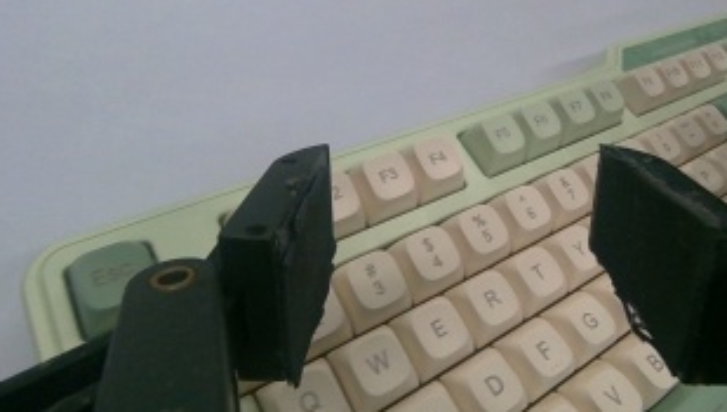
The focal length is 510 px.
closer to camera: the spot at x=267, y=102 or the spot at x=450, y=38? Tell me briefly. Closer: the spot at x=267, y=102
Need depth of the spot at x=356, y=60 from the camera. Give it in cm. Tell me briefly. Roughly 24.0cm from the viewpoint.
What's the distance to the spot at x=554, y=300 from the camera position, in cm? Tell me briefly. I'd say 15.0cm.
